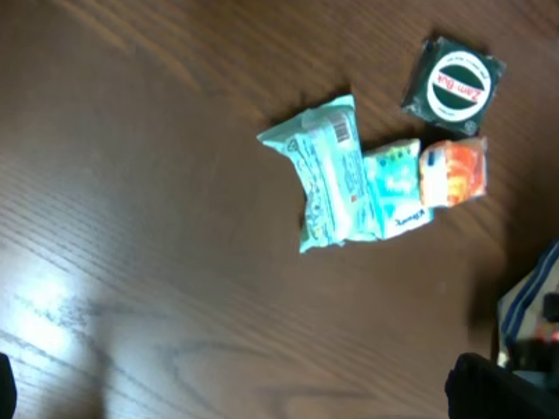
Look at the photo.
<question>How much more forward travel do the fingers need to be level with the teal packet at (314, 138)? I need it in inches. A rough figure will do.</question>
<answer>11 inches.</answer>
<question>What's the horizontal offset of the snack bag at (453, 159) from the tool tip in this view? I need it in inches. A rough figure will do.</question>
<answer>Estimate: 7 inches right.</answer>
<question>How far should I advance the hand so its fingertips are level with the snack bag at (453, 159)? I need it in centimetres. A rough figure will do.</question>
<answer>Close to 27 centimetres.</answer>
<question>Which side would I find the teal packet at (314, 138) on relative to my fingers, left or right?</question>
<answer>Right, that's it.</answer>
